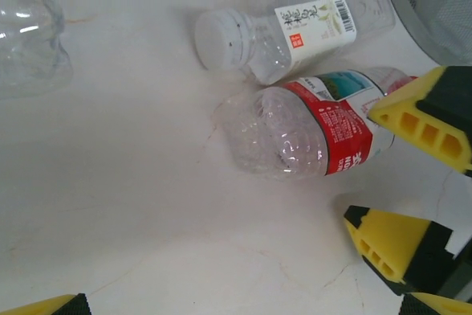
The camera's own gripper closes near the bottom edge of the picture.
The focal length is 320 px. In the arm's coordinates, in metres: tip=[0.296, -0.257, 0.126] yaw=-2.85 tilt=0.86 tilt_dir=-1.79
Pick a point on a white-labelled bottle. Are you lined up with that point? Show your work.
White-labelled bottle: pixel (277, 36)
Where the gripper would land if lowered vertically: (150, 296)
Error right in the image ≈ 0.063 m
Error up in the image ≈ 0.171 m
Image right, in the arm's axes = (cos(yaw), sin(yaw)) = (cos(-2.85), sin(-2.85)) = (-0.958, -0.287)
Image up, in the arm's axes = (-sin(yaw), cos(yaw)) = (0.287, -0.958)
Move = error right * image right + error up * image up = 0.063 * (-0.958, -0.287) + 0.171 * (0.287, -0.958) = (-0.011, -0.182) m
Target = tip + move = (0.296, -0.257) + (-0.011, -0.182) = (0.285, -0.439) m
Length of the move = sqrt((-0.011)^2 + (-0.182)^2) = 0.182 m
Lined up (within 0.02 m)? 0.182 >= 0.02, so no
